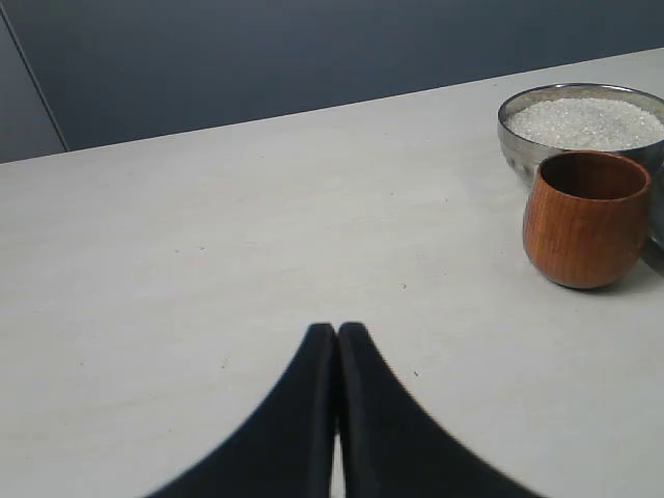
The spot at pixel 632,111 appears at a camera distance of 44.6 cm.
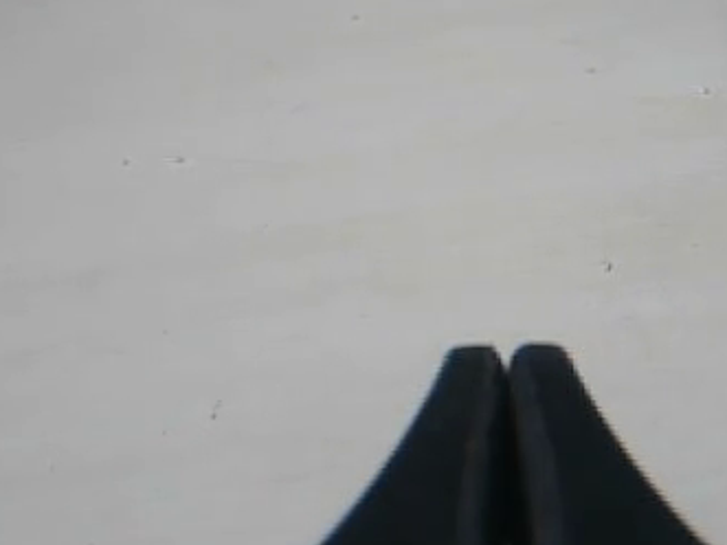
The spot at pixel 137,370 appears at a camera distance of 36.2 cm.
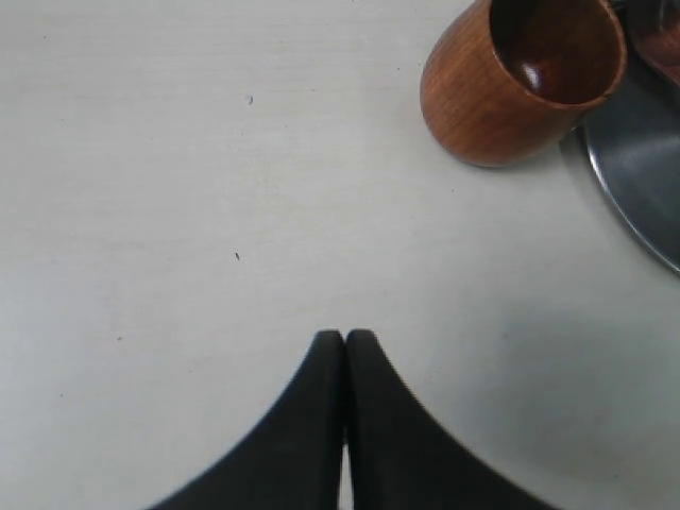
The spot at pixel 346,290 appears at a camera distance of 25.1 cm.
